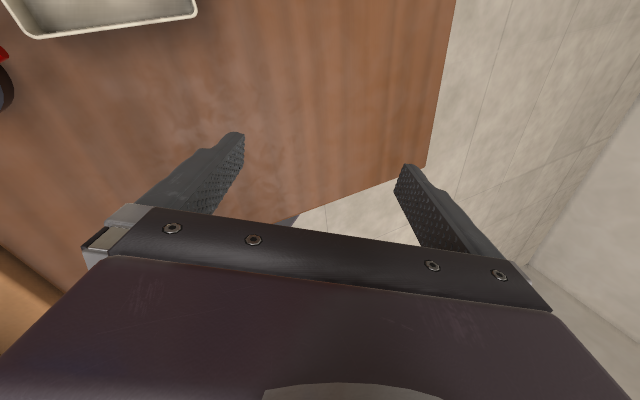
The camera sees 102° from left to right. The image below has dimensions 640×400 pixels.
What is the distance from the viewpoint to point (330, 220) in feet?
5.71

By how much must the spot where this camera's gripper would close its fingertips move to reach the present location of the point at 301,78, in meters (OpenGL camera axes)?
(-0.028, 0.145, -0.180)

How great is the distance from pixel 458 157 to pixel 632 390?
3.70 meters

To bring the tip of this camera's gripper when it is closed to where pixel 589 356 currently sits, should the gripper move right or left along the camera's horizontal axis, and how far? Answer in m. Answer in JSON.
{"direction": "right", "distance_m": 0.056}

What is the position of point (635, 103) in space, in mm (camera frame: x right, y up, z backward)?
(3228, 987, -2650)

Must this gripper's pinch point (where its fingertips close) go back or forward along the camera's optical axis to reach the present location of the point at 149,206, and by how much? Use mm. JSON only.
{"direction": "back", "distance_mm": 97}

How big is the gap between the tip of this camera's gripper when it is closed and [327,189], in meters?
0.32

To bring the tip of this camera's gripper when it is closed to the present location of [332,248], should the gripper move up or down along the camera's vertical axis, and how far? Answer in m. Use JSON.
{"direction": "down", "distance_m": 0.039}

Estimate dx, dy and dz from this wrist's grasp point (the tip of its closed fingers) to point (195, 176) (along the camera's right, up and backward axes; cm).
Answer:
(-5.6, -1.5, 7.2)

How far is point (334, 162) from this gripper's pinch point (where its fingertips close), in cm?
29.0

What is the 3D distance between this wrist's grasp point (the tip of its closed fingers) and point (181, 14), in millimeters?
240

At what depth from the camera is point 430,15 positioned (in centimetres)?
39.2

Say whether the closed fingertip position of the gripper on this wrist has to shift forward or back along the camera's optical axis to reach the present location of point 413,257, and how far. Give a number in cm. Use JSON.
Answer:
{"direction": "back", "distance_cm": 10.9}

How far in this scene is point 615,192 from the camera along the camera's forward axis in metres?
3.02

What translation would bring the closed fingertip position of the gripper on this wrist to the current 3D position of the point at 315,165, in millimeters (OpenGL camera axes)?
(-10, 35, -272)

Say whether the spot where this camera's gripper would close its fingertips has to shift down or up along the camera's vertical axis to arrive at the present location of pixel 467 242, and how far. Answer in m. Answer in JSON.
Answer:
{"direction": "down", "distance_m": 0.043}

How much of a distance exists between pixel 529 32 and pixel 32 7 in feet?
7.15

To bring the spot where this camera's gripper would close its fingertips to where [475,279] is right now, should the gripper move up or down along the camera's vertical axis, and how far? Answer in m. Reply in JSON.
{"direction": "down", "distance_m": 0.047}

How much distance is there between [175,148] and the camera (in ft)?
1.14

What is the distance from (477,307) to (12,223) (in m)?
0.48
